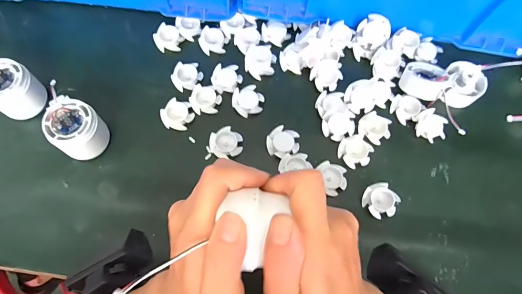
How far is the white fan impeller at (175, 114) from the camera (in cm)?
41.6
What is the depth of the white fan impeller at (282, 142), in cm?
40.8
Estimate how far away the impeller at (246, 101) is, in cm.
42.8
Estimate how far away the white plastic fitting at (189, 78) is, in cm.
43.6
